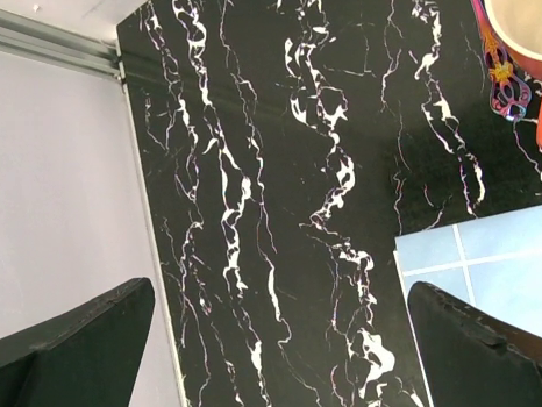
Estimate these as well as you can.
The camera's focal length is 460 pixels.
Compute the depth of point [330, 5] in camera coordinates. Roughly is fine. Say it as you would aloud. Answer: Thirty-nine centimetres
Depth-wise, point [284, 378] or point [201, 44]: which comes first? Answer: Point [284, 378]
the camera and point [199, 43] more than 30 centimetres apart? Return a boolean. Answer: True
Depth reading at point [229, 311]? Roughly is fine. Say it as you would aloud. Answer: Forty-five centimetres
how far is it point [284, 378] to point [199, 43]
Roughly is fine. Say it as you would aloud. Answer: Thirty-four centimetres
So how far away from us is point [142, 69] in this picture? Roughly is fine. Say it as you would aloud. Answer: Fifty-three centimetres
